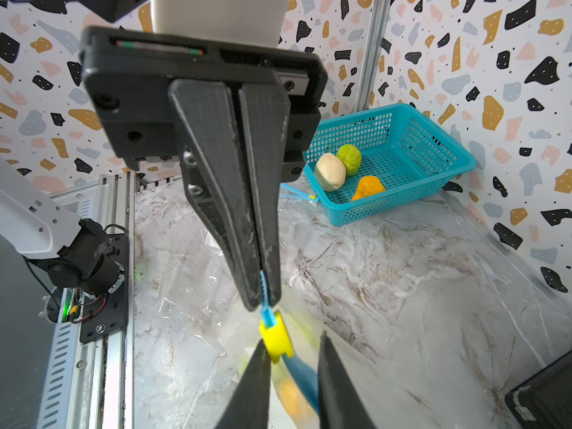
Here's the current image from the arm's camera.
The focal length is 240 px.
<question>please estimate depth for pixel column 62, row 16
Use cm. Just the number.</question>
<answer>44.6</answer>
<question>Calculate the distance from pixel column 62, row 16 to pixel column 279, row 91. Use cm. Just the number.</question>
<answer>60.1</answer>
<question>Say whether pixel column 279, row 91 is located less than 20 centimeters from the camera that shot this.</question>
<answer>Yes</answer>
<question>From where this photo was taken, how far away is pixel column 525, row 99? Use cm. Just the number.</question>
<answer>39.9</answer>
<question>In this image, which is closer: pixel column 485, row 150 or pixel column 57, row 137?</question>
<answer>pixel column 485, row 150</answer>
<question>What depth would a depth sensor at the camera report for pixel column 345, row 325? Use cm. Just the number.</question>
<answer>41.2</answer>
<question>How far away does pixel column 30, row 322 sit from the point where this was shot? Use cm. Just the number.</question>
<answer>44.6</answer>
